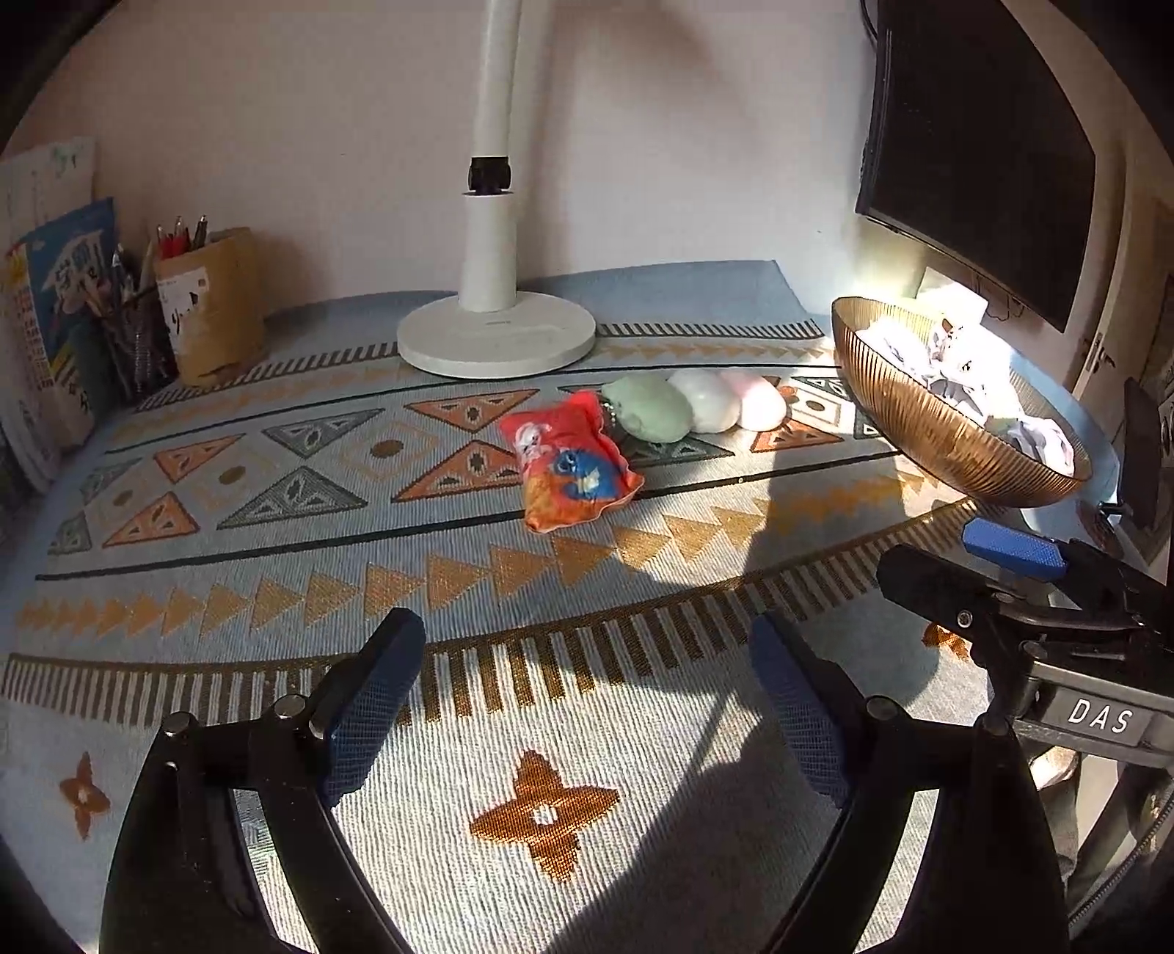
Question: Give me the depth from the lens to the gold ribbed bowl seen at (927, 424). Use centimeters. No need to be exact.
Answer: It's about 20 centimeters away.

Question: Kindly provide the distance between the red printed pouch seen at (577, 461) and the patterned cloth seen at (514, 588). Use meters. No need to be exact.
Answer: ~0.06 meters

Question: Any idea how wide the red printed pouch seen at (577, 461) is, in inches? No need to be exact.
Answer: Something like 2 inches.

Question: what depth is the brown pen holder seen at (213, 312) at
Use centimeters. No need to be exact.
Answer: I'd estimate 24 centimeters.

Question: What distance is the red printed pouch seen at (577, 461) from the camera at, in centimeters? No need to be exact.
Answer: Depth: 20 centimeters.

